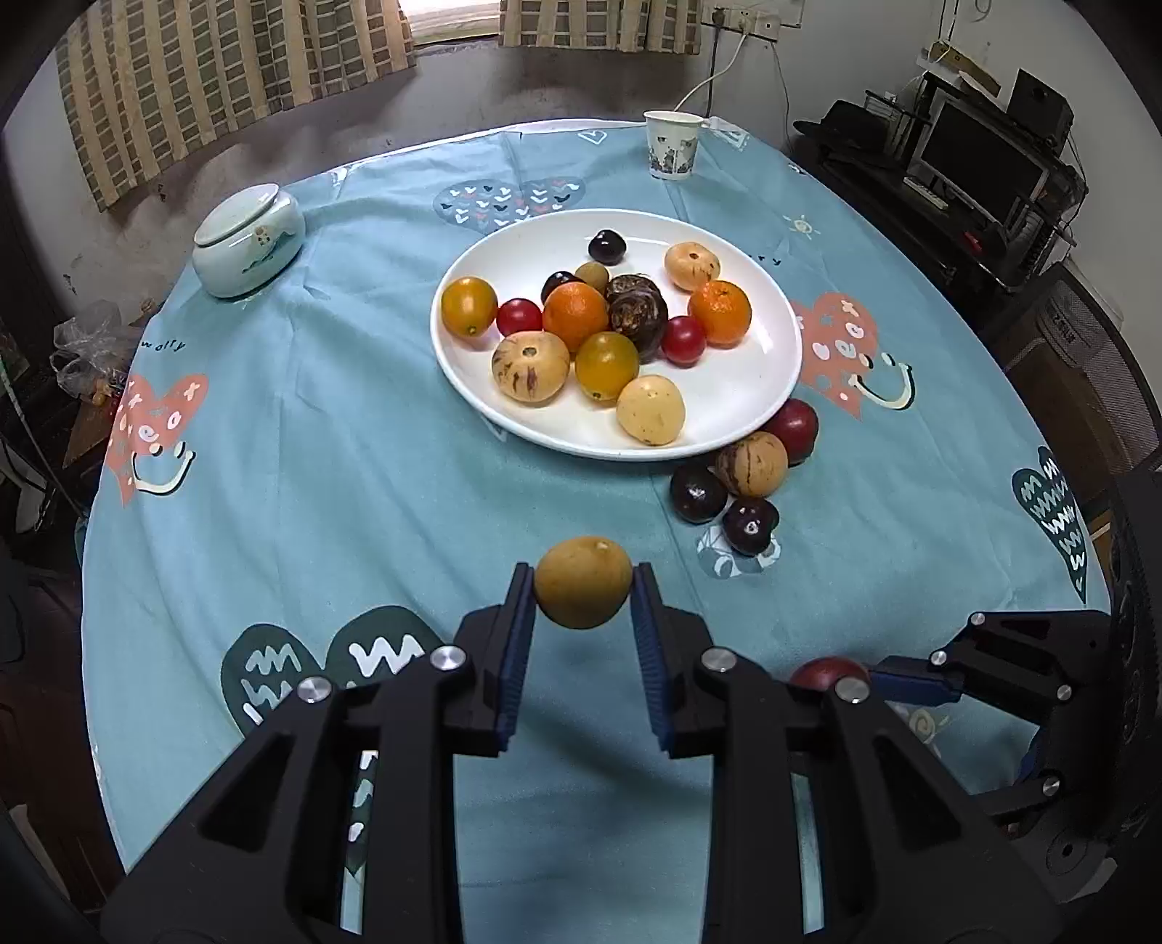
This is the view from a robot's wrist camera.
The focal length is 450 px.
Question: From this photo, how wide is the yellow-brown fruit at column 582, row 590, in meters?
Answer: My estimate is 0.025 meters.

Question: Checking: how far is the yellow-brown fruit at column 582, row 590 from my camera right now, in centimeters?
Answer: I'd say 10.8 centimeters.

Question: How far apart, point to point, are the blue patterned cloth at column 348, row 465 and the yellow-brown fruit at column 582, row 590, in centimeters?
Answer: They're about 20.3 centimeters apart.

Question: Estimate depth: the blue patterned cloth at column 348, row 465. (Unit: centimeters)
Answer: Maybe 24.9 centimeters.

